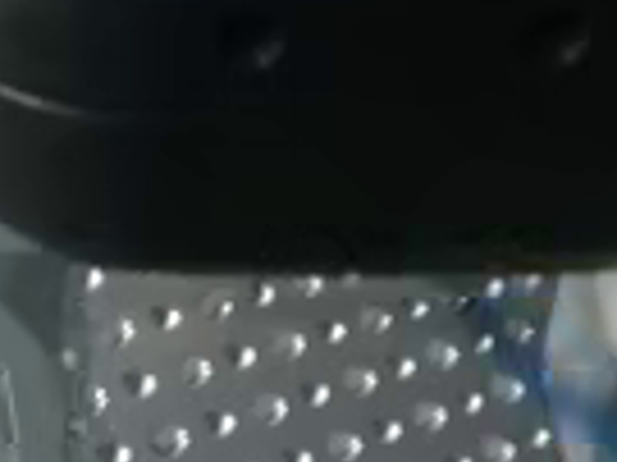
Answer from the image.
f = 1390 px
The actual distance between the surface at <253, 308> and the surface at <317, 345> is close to 18 mm.
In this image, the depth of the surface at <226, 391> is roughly 312 mm.
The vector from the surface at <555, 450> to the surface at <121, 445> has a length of 118 mm.
